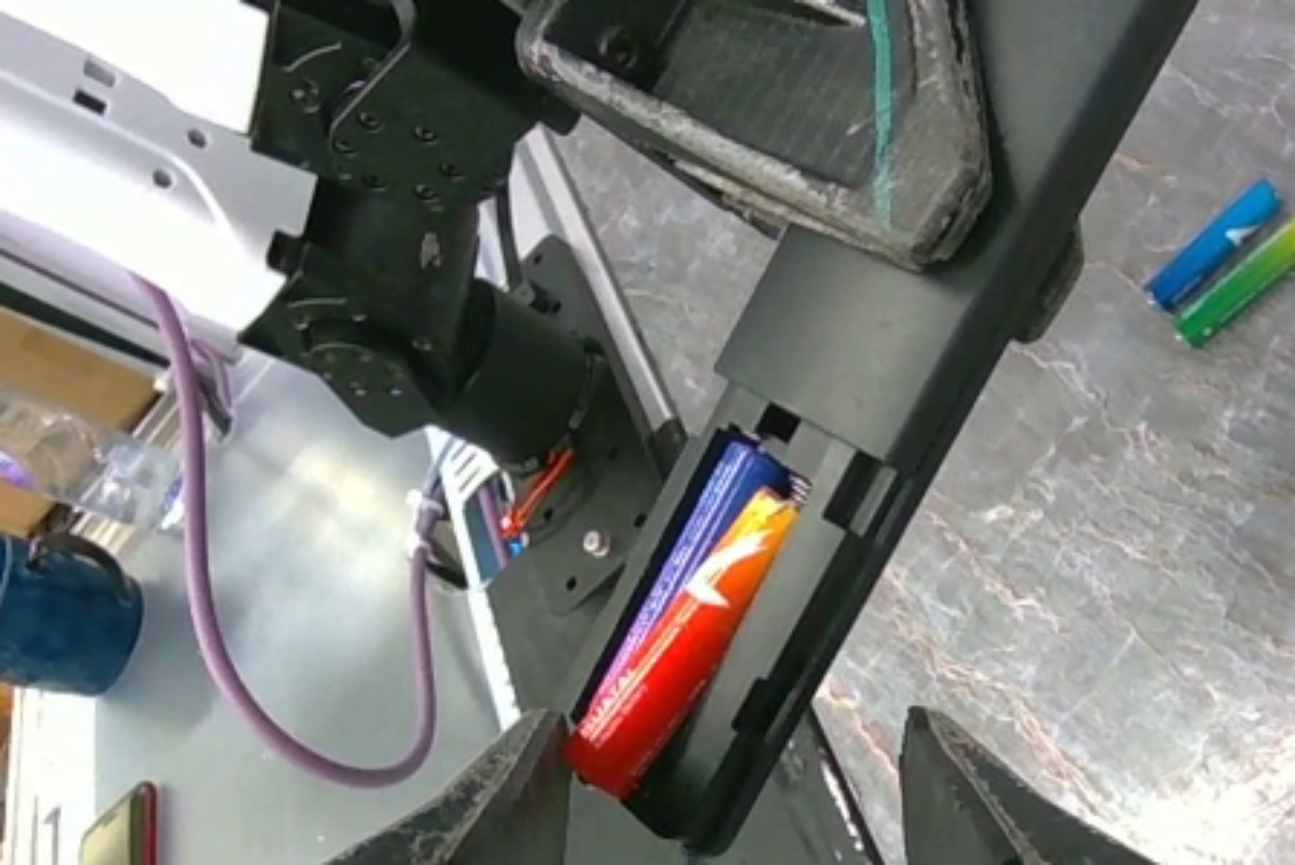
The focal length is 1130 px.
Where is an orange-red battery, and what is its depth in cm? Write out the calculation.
Position in the image: (622, 730)
Edge pixels: (587, 781), (791, 507)
Span in the image = √((791 − 587)² + (781 − 507)²) = 342 px
Physical span ≈ 4.3 cm
Depth = focal length × physical span ÷ span in the image = 1130 × 4.3 ÷ 342 = 14.2 cm
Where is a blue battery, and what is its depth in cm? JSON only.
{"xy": [1206, 253], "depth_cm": 32.1}
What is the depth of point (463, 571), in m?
0.518
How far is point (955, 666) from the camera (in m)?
0.342
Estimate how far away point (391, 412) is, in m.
0.417
